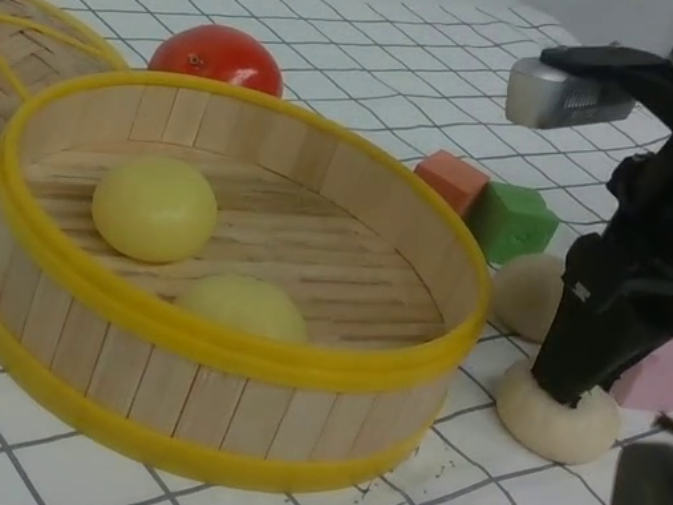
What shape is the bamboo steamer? It is round, with low upright sides.
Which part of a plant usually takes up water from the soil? The roots
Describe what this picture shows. A black gripper is touching a pale, rounded bun-like object beside a yellow-rimmed bamboo steamer holding two yellow ones, with a red tomato-like object and coloured blocks nearby on a checked cloth.
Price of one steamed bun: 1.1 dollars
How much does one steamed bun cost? One steamed bun costs 1.1 dollars.
Say which is nearer to the lens: the green cube at pixel (511, 218) or point (335, 12). I'd say the green cube at pixel (511, 218).
Point (170, 97) is how far from the camera? 58 cm or so.
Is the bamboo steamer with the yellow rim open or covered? It is open, with no lid on it.
